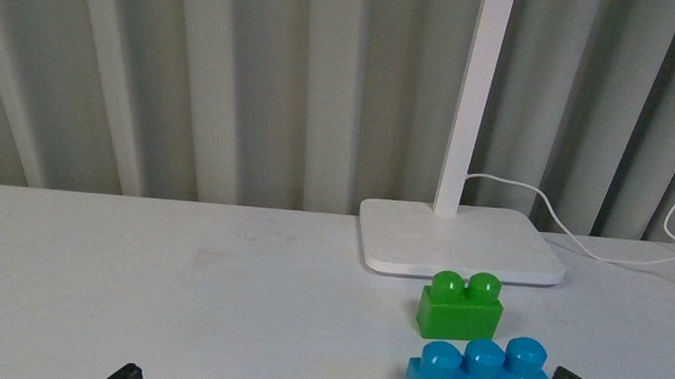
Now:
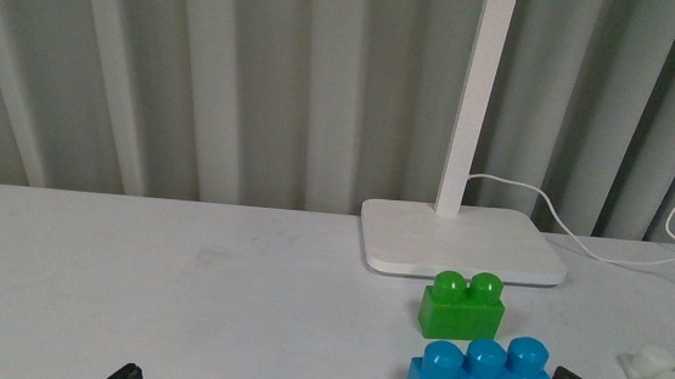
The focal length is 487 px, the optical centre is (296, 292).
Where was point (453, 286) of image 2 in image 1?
[451, 285]
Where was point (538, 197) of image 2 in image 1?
[536, 196]
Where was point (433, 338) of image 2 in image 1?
[431, 338]
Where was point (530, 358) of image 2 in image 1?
[529, 359]
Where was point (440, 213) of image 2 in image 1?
[439, 213]
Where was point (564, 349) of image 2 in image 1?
[562, 349]
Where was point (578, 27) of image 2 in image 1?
[576, 26]
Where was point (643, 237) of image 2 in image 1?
[642, 236]
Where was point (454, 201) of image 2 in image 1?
[452, 200]
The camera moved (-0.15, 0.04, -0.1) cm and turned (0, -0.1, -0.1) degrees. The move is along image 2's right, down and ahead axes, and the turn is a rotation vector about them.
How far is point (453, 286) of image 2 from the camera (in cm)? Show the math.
In image 1: (451, 285)
Lens distortion: small
With the camera's turn undone = (451, 285) rotated by (0, 0.1, 0.1) degrees = (452, 285)
Shift in x = 452 − 453 = -1 px, too small to triangulate
Depth by eye ≈ 40.6 cm
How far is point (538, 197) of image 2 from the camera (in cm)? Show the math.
In image 1: (536, 196)
Lens distortion: small
With the camera's turn undone = (536, 196) rotated by (0, 0.1, 0.1) degrees = (537, 196)
Shift in x = 537 − 538 = -1 px, too small to triangulate
Depth by eye ≈ 64.8 cm
